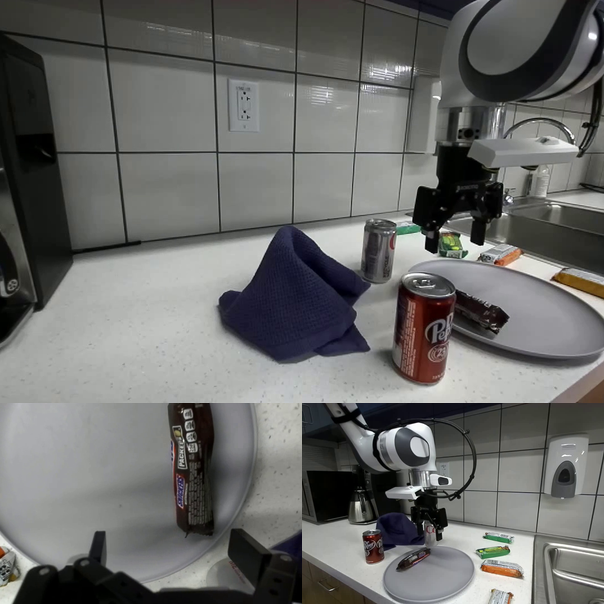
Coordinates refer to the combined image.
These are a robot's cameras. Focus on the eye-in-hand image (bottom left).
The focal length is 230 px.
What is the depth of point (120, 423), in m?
0.208
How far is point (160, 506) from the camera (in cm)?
23.4
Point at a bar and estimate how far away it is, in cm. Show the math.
Position in the image: (191, 472)
Edge pixels: (172, 470), (208, 468)
Size in pixels = √((208 - 172)² + (470 - 468)²) = 36 px
Physical size ≈ 2.9 cm
Depth = focal length · physical size / size in pixels = 230 · 2.9 / 36 = 18.5 cm
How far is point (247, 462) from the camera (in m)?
0.212
